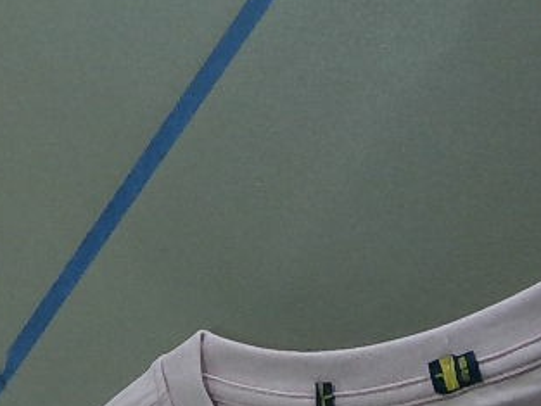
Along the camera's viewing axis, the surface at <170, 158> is 34.3 cm out.
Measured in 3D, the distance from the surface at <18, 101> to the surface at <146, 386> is 14.9 cm.
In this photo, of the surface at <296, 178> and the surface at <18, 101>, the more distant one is the surface at <18, 101>.
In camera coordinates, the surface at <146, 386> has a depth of 32.9 cm.
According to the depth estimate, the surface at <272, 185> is 31.9 cm from the camera.
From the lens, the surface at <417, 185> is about 29.2 cm away.
